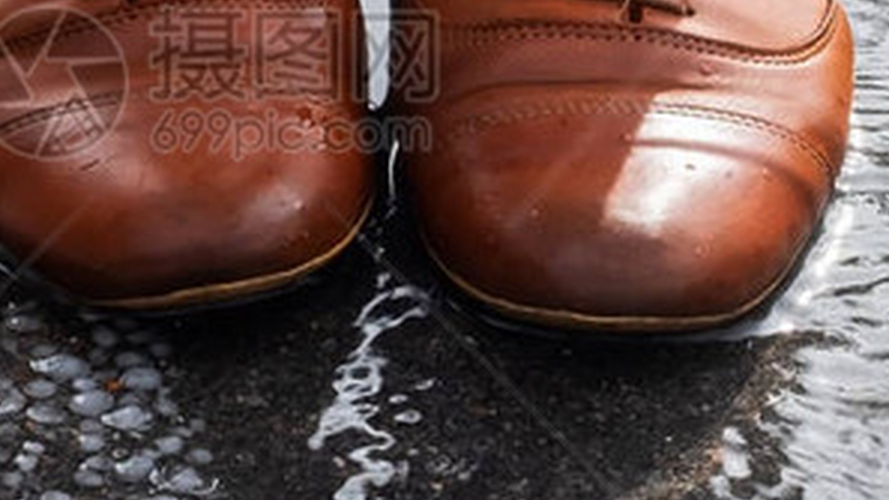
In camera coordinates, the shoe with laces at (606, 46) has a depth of 76 centimeters.
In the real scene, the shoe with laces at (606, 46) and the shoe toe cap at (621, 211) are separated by 5 centimeters, point to point.
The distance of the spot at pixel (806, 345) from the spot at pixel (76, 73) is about 19 centimeters.
